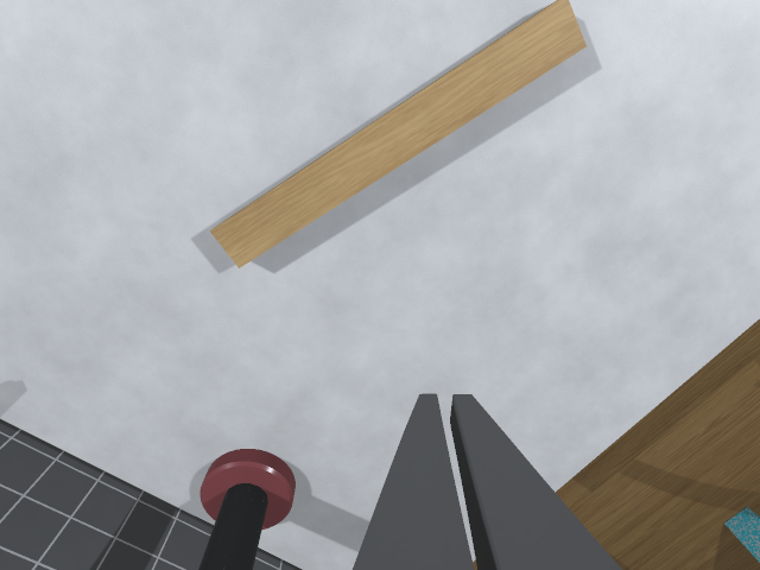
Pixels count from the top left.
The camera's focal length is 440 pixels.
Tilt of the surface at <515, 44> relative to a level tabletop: 0 degrees
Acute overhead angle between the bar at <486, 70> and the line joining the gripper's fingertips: 32 degrees
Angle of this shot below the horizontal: 69 degrees
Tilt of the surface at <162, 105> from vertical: 90 degrees
